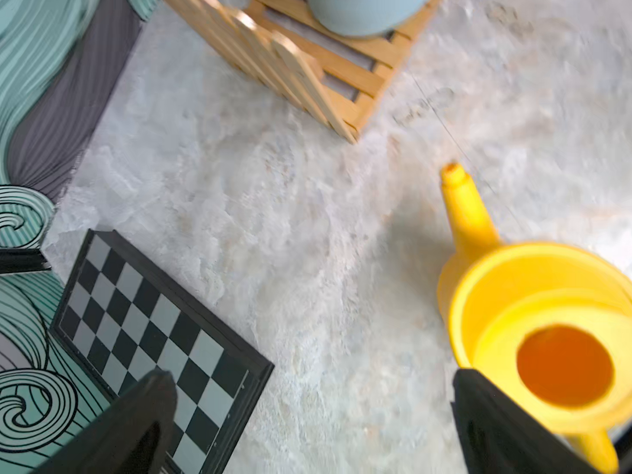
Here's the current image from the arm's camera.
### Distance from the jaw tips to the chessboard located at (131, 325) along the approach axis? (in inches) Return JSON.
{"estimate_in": 8.2}

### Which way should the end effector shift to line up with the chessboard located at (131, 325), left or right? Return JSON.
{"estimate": "left"}

